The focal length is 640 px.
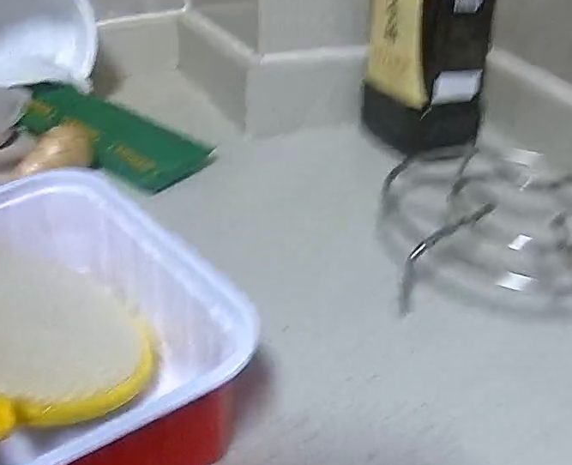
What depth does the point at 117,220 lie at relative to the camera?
0.265m

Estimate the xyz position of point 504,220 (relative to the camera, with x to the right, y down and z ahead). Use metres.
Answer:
(0.129, -0.011, 0.367)

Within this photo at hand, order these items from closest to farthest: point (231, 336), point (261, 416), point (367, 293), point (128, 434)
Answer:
point (128, 434), point (231, 336), point (261, 416), point (367, 293)

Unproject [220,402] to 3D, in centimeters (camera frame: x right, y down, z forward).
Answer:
(-2.1, 5.4, 19.7)

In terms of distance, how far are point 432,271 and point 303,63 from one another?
0.204 meters

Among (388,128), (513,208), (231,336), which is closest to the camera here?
(231,336)

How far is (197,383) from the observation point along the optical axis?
0.183 meters

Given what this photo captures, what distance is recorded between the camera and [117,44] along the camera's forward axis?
57.8 cm

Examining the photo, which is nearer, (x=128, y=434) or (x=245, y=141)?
(x=128, y=434)

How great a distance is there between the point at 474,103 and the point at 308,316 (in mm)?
221

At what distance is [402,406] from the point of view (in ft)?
0.785

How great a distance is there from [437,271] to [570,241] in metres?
0.095

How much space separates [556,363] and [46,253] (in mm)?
241

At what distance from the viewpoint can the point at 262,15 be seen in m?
0.436

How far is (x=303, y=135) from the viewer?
18.42 inches

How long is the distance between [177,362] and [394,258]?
0.444ft

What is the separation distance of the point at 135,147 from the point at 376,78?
171mm

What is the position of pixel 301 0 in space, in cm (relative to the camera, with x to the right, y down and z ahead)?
(1.0, -16.7, 43.7)

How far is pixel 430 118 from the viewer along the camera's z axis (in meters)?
0.413

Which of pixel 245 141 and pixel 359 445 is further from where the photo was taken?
pixel 245 141

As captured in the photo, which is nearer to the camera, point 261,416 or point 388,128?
point 261,416

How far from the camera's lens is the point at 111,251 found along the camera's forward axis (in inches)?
10.69

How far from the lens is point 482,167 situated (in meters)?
0.424
